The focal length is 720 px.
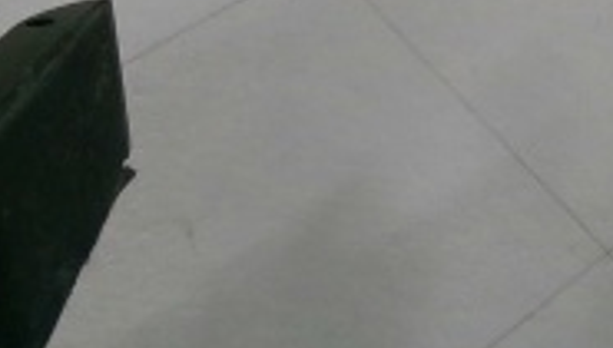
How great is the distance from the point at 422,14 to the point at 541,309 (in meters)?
0.069

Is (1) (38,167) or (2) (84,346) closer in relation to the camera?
(1) (38,167)

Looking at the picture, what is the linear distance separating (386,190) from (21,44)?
0.245 ft

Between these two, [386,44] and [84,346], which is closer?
[84,346]

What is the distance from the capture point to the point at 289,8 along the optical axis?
162 millimetres

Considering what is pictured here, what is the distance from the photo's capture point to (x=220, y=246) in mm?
138

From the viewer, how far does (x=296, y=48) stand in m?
0.157

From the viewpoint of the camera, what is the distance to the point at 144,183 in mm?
145

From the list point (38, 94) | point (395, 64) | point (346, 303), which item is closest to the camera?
point (38, 94)

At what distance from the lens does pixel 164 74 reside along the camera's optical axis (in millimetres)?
156

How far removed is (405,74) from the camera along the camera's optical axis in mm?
152

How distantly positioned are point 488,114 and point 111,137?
78 millimetres

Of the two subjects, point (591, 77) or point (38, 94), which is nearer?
point (38, 94)

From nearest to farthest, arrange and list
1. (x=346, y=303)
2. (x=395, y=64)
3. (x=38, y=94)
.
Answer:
(x=38, y=94) < (x=346, y=303) < (x=395, y=64)

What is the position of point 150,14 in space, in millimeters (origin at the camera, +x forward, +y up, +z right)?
(164, 37, -36)

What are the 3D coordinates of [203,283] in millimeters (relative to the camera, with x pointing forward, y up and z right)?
(135, -20, -19)

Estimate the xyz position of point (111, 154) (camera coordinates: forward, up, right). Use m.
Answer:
(0.105, 0.003, -0.028)

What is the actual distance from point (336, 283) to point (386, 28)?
0.194 feet

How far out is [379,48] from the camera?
0.156 metres

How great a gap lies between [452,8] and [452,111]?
27 millimetres

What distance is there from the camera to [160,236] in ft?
0.458

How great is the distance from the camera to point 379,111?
14.9 cm

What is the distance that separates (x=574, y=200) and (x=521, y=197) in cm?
1.0
